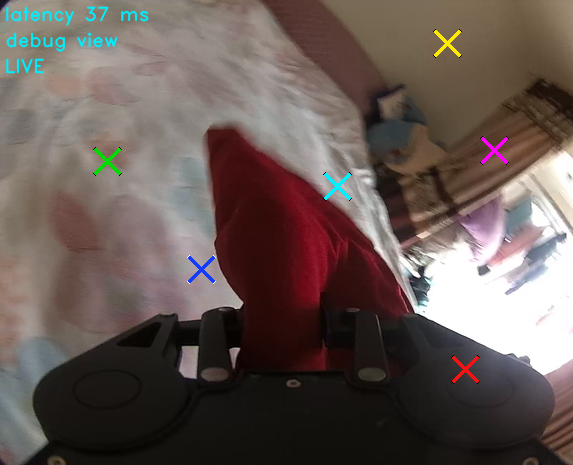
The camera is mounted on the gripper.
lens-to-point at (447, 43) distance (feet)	4
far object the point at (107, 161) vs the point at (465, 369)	point at (107, 161)
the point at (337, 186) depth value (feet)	3
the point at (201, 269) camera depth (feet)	1
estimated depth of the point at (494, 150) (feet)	5
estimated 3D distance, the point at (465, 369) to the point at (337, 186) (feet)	3
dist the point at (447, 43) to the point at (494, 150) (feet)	3
